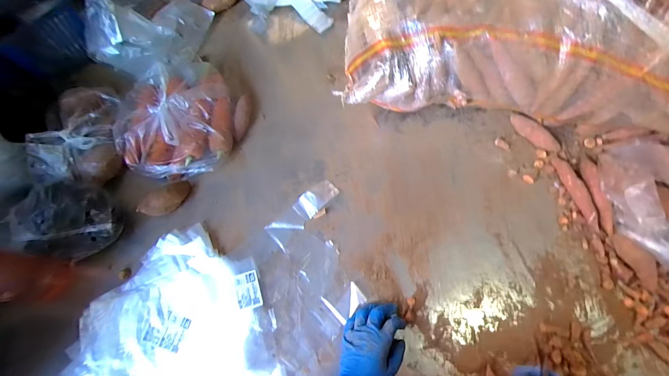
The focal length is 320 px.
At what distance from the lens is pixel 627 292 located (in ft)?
1.74

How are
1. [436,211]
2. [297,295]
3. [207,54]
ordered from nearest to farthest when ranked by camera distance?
[297,295] < [436,211] < [207,54]

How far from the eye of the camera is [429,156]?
62.5 cm

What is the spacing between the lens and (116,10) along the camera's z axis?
2.094 feet

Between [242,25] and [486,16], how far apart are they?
52.7cm

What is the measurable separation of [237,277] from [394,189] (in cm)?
31.7

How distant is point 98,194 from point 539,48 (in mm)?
745

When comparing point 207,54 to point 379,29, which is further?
point 207,54

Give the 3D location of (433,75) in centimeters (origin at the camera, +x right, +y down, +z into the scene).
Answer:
(16.7, -19.0, 54.1)

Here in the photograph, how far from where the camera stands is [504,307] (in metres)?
0.53

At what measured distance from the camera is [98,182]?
0.55m

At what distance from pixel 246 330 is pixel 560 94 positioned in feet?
2.10

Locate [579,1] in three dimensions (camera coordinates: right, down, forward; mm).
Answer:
(364, -276, 477)

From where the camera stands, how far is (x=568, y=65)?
50.2 cm

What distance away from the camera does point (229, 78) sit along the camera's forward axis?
68.4cm

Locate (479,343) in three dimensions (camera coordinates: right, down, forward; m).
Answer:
(0.232, 0.249, 0.513)

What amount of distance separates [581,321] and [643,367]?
0.318 feet

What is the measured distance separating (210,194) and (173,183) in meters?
0.07

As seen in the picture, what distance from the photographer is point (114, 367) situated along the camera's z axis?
0.48m

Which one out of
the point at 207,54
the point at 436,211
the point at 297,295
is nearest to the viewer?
the point at 297,295

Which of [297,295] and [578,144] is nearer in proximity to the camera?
[297,295]

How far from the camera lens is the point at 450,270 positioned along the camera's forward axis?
0.55m
